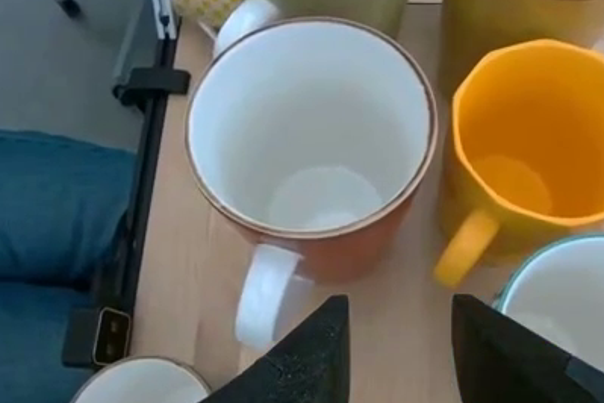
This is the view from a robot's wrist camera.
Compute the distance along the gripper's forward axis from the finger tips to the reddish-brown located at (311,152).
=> Something like 165 millimeters.
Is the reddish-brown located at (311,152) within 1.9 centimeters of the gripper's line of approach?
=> no
